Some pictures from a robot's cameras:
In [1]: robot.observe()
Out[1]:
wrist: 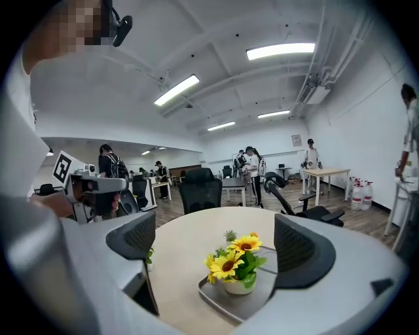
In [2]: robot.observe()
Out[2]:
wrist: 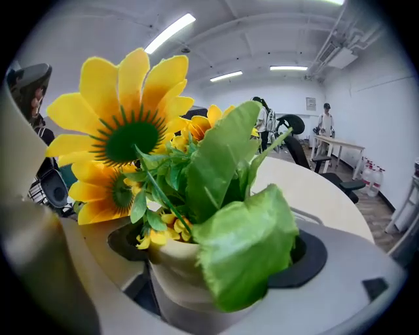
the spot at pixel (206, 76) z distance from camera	3.56 m
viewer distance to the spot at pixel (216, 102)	4.94 m
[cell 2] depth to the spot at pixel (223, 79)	4.09 m
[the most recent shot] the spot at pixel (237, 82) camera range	3.94 m
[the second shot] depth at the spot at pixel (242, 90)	4.05 m
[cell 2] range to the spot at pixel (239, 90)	4.11 m
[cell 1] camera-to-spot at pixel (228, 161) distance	5.80 m
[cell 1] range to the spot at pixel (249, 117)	4.59 m
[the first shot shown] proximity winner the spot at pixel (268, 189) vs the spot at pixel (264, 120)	the spot at pixel (268, 189)
